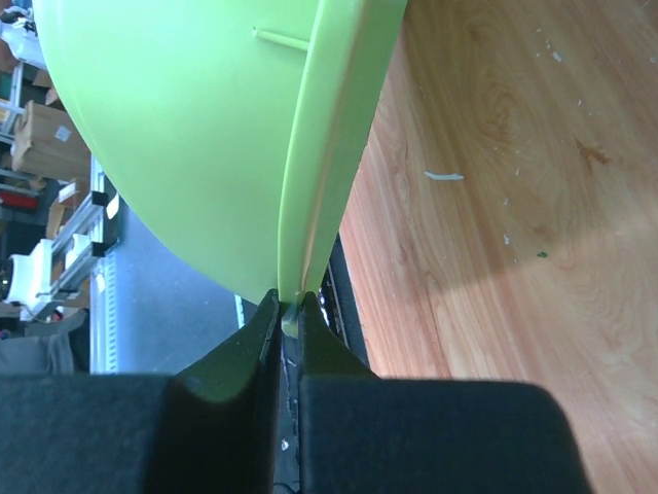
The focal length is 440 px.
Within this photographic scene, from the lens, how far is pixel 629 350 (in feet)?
0.813

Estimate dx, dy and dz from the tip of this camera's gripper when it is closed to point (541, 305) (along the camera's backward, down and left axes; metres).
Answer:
(-0.133, 0.018, -0.145)

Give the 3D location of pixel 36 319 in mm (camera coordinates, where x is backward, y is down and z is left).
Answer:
(-987, 167, 676)

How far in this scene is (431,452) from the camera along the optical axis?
31mm

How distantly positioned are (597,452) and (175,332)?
1.604ft

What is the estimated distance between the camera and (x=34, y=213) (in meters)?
4.503

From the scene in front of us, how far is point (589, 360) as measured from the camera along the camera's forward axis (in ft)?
0.854

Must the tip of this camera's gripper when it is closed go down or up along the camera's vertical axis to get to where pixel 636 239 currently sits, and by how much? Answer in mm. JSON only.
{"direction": "up", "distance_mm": 23}

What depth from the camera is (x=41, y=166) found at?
3.267 meters

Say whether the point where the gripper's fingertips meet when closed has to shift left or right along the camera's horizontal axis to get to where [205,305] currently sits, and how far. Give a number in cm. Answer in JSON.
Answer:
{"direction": "left", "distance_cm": 14.2}

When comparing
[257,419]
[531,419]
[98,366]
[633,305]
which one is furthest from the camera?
[98,366]

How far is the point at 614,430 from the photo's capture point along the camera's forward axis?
0.248 meters

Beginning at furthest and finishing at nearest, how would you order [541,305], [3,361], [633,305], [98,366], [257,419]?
[3,361]
[98,366]
[541,305]
[633,305]
[257,419]

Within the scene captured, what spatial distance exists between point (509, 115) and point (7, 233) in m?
4.781

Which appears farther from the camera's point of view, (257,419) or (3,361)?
(3,361)

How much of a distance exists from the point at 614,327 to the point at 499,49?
206 mm

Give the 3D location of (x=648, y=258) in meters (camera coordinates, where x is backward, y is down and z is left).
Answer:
(-0.248, 0.006, -0.175)

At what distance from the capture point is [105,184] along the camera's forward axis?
0.857 metres

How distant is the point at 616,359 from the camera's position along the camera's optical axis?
0.252 m

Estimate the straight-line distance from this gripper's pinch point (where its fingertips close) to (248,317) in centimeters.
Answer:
34.6

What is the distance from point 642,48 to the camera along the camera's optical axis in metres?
0.264

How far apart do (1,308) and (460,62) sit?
44.13 inches

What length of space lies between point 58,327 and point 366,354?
0.984m

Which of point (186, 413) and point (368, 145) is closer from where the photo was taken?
point (186, 413)

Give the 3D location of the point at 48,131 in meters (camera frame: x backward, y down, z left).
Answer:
(-3.194, -0.866, 2.098)

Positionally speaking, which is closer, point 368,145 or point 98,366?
point 368,145

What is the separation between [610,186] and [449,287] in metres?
0.118
